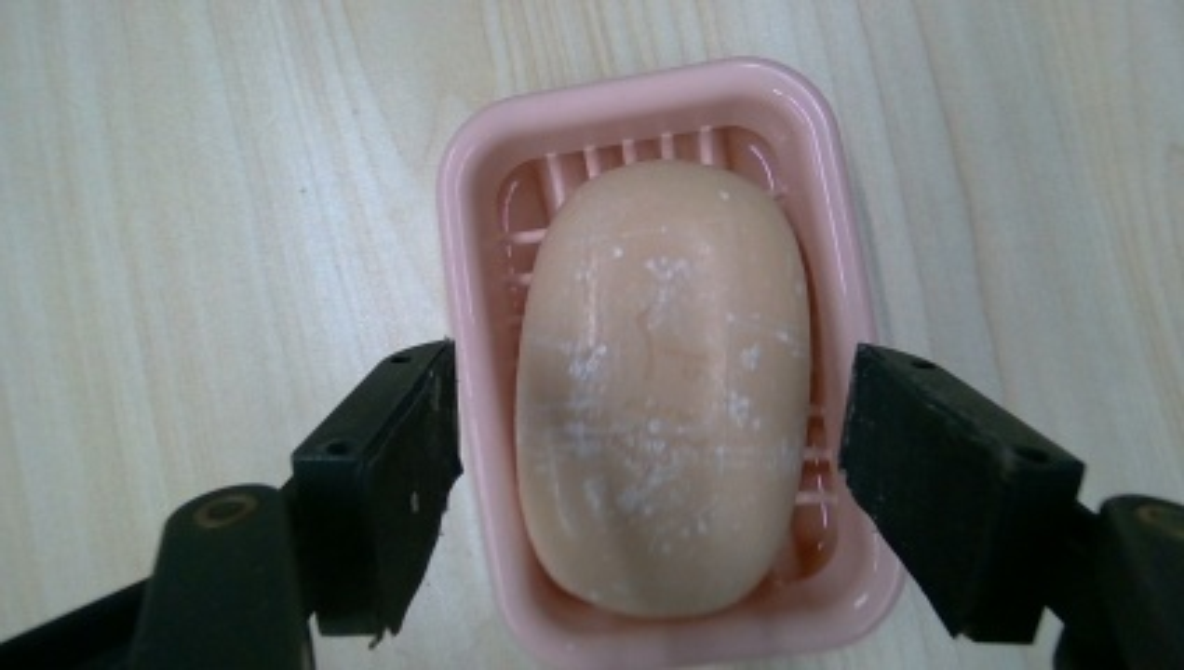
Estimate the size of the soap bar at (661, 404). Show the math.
Real span: about 8.8 cm
Edges: (661, 163), (661, 615)
Apparent span = 615 - 163 = 452 px
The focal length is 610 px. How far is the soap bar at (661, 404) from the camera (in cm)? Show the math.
Distance from the camera = focal length * real span / apparent span = 610 * 8.8 / 452 = 11.9 cm
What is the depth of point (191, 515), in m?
0.063
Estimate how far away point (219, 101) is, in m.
0.167
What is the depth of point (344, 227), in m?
0.163
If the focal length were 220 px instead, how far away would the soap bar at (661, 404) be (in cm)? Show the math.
Distance from the camera = focal length * real span / apparent span = 220 * 8.8 / 452 = 4.3 cm
